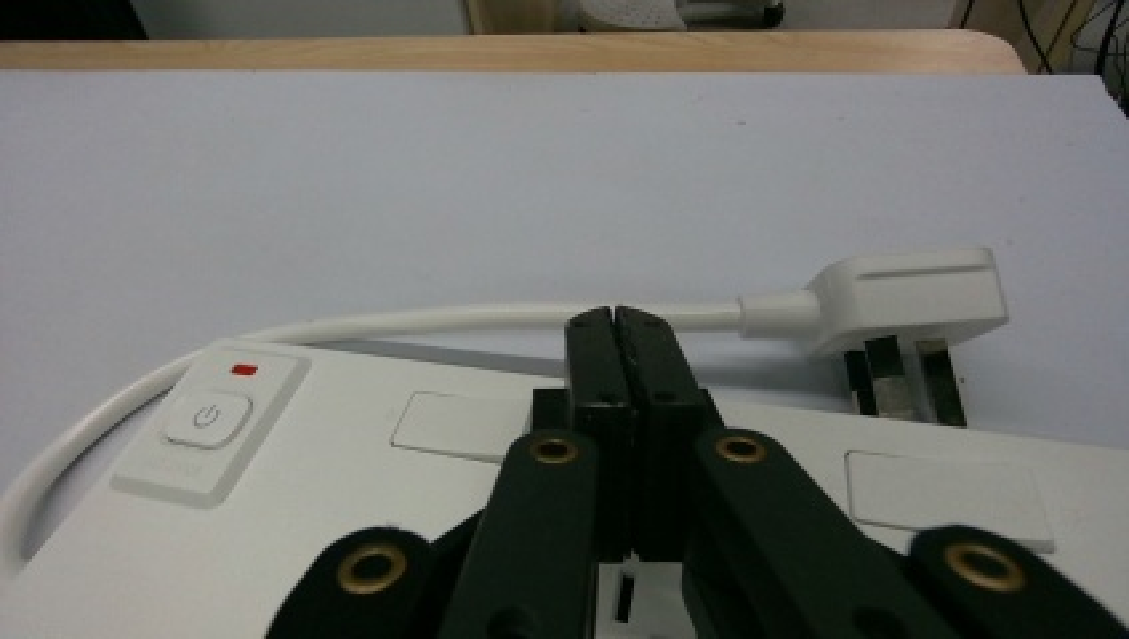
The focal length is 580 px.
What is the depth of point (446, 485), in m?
0.111
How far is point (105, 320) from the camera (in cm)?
19.5
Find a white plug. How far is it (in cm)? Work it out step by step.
Pixel: (914, 296)
Edges: (867, 256), (874, 335)
Span in the image = √((874 − 867)² + (335 − 256)²) = 79 px
Actual span ≈ 1.7 cm
Distance from the camera = focal length × actual span / span in the image = 580 × 1.7 / 79 = 12.5 cm
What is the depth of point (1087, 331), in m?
0.147
